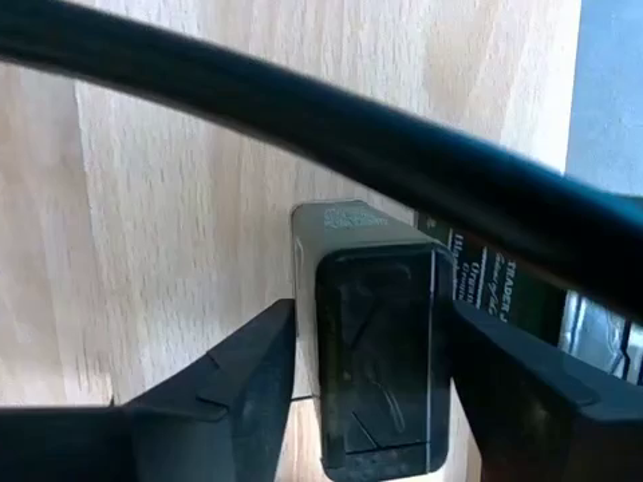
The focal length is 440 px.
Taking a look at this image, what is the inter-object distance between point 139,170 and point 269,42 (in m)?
0.064

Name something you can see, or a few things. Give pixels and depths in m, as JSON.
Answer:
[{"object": "dark square jar", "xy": [377, 340], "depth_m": 0.095}]

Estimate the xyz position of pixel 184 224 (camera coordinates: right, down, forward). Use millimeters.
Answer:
(-50, -6, 158)

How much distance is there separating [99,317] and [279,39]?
145 millimetres

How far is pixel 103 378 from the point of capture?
20.6 cm

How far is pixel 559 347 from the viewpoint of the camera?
10.6 centimetres

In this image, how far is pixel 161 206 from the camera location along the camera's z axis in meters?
0.155

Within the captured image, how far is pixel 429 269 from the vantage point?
9.4 centimetres

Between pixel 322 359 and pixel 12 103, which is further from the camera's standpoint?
pixel 12 103

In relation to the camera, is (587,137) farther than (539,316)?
Yes

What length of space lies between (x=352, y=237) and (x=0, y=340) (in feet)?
0.587

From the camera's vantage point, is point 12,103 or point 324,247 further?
point 12,103

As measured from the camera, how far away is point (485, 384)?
3.21 inches

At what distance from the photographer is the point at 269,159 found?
0.529 ft

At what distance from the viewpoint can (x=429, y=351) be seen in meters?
0.097

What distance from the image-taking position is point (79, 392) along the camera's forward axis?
0.205 m

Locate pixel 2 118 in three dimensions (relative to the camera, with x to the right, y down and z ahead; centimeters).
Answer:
(-12.8, -4.9, 17.6)

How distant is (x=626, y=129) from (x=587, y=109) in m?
0.154
